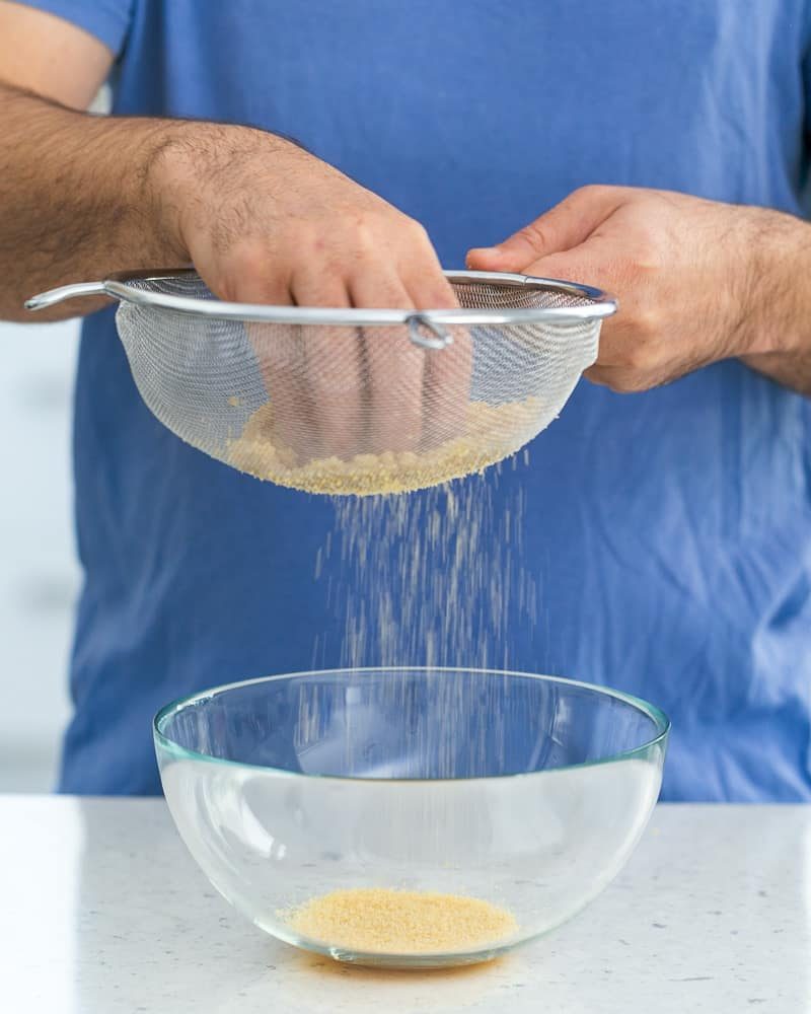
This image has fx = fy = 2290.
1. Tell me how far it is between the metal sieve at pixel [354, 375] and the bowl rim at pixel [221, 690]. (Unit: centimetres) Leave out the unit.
16.0
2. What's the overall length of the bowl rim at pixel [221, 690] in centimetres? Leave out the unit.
21.2
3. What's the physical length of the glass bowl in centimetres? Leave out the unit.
18.9
